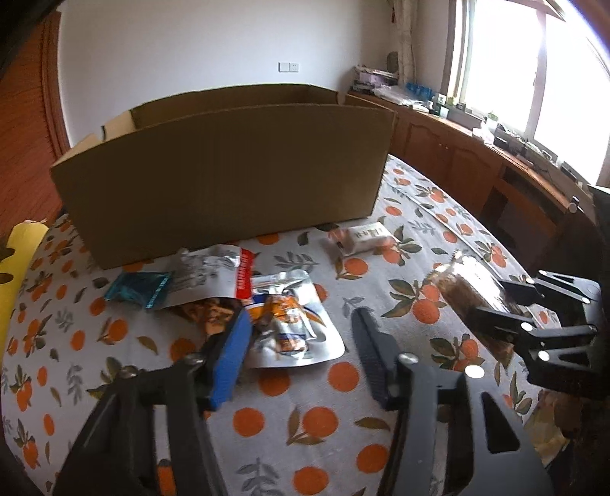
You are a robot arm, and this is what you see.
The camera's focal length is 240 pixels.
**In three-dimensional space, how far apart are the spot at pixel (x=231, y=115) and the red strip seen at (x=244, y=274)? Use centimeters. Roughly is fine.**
12 centimetres

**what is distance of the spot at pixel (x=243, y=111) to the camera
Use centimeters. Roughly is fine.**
13 centimetres

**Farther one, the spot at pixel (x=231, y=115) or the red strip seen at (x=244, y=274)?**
the red strip seen at (x=244, y=274)

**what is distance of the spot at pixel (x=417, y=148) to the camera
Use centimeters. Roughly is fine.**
134 centimetres

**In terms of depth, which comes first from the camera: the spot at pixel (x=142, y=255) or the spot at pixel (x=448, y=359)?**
the spot at pixel (x=448, y=359)

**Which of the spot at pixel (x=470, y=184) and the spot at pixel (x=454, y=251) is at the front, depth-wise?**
the spot at pixel (x=454, y=251)

